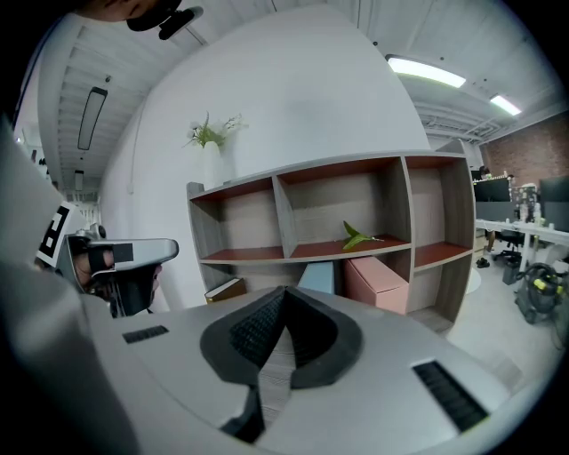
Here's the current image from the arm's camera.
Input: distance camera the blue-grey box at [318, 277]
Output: Maybe 24 cm.
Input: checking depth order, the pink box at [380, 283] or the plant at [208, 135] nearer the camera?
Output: The closer one is the pink box.
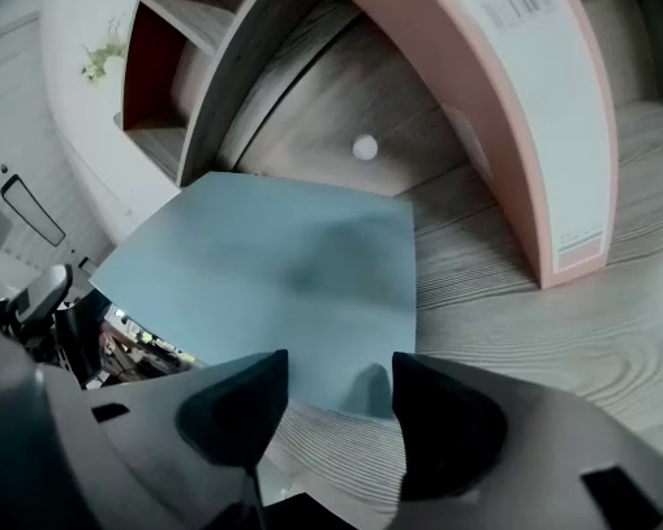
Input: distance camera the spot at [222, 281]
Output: Maybe 12 cm.
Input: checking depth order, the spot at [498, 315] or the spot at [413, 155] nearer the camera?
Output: The closer one is the spot at [498, 315].
